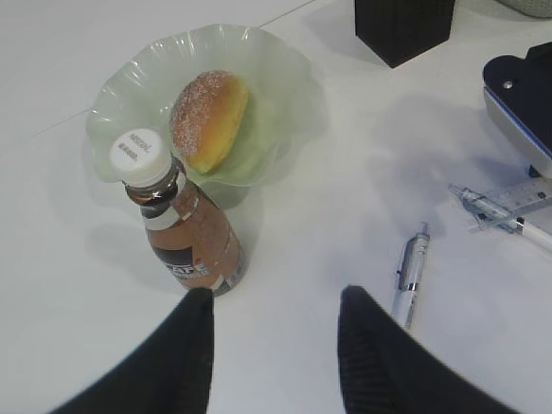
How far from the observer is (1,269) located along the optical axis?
0.436 metres

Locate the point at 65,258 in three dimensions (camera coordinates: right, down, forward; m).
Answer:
(-0.194, 0.047, 0.430)

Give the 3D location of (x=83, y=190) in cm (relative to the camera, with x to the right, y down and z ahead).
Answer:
(-19.4, -1.6, 46.9)

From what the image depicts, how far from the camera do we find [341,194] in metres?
0.416

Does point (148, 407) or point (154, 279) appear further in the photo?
point (154, 279)

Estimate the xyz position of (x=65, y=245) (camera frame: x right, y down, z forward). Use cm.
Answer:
(-19.8, 3.6, 43.8)

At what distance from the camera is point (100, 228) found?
0.440 meters

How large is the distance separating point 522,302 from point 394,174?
14.2 cm

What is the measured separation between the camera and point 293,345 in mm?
354

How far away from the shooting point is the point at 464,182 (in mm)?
402

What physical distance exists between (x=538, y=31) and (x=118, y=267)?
0.471 meters

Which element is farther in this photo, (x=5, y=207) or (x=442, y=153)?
(x=5, y=207)

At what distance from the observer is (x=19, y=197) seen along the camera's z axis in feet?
1.573

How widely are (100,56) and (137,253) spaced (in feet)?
0.972

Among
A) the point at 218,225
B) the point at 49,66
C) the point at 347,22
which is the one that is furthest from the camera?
the point at 49,66

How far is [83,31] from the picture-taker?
61.4 centimetres

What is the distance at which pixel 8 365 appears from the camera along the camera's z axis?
1.262 feet

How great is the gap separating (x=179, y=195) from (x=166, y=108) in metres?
0.236

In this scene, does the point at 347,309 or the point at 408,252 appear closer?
the point at 347,309

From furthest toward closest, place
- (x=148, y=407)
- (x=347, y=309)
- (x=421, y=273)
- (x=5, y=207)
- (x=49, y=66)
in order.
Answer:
(x=49, y=66), (x=5, y=207), (x=421, y=273), (x=347, y=309), (x=148, y=407)

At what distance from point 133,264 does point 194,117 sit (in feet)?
0.464

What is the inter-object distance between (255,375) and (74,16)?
54.9 cm

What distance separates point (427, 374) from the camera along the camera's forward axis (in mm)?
80
